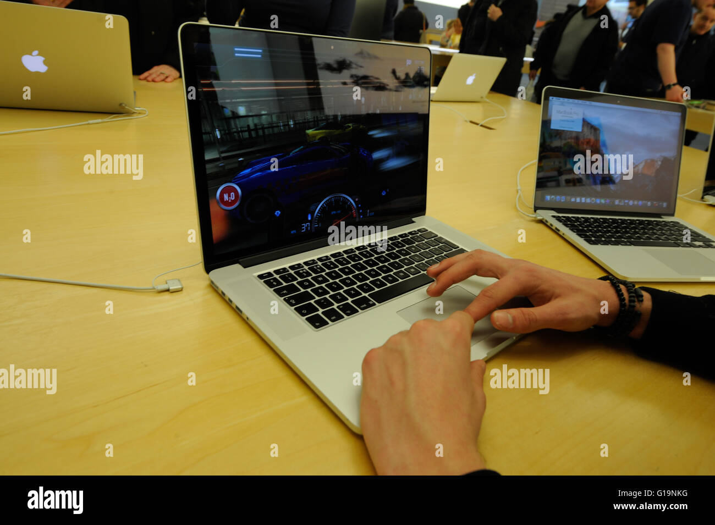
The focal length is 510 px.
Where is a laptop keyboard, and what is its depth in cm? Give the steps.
Position in the image: (359, 276)
Edges: (279, 296), (462, 248)
Size in the image = √((462 − 279)² + (296 − 248)²) = 189 px
True size ≈ 22.8 cm
Depth = focal length × true size ÷ size in the image = 510 × 22.8 ÷ 189 = 61.5 cm
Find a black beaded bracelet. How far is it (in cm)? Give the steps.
Position in the image: (624, 309)
Edges: (622, 279), (626, 335)
Size in the image = √((626 − 622)² + (335 − 279)²) = 56 px
True size ≈ 6.5 cm
Depth = focal length × true size ÷ size in the image = 510 × 6.5 ÷ 56 = 59.2 cm
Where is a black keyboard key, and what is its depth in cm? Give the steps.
Position in the image: (400, 288)
Edges: (371, 298), (430, 277)
Size in the image = √((430 − 371)² + (298 − 277)²) = 63 px
True size ≈ 7.6 cm
Depth = focal length × true size ÷ size in the image = 510 × 7.6 ÷ 63 = 61.5 cm
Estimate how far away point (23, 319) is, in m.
0.534
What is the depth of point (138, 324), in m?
0.547
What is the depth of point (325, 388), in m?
0.476
